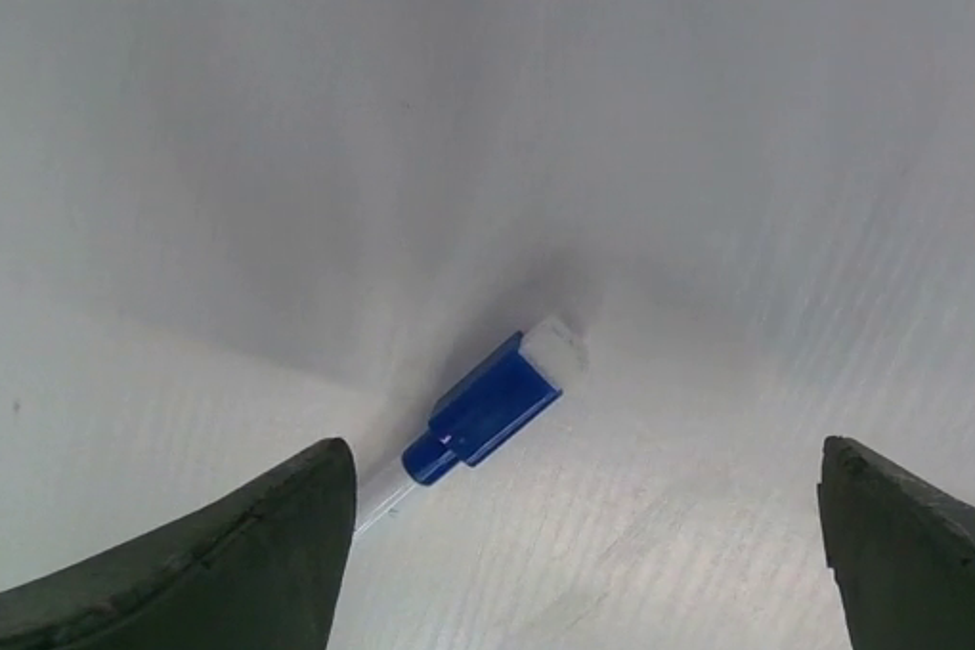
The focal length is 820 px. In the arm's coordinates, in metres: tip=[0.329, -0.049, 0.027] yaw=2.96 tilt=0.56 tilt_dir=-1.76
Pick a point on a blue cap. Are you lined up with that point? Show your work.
Blue cap: pixel (498, 398)
Spot straight below the gripper: (586, 418)
Offset right in the image ~ -0.018 m
Offset up in the image ~ 0.007 m
Image right, in the arm's axes = (cos(yaw), sin(yaw)) = (cos(2.96), sin(2.96)) = (-0.984, 0.181)
Image up, in the arm's axes = (-sin(yaw), cos(yaw)) = (-0.181, -0.984)
Move = offset right * image right + offset up * image up = -0.018 * (-0.984, 0.181) + 0.007 * (-0.181, -0.984) = (0.016, -0.010) m
New position = tip + move = (0.329, -0.049) + (0.016, -0.010) = (0.345, -0.059) m
Length of the move = sqrt(0.016**2 + (-0.010)**2) = 0.019 m
Lined up (within 0.02 m)? 0.019 < 0.02, so yes
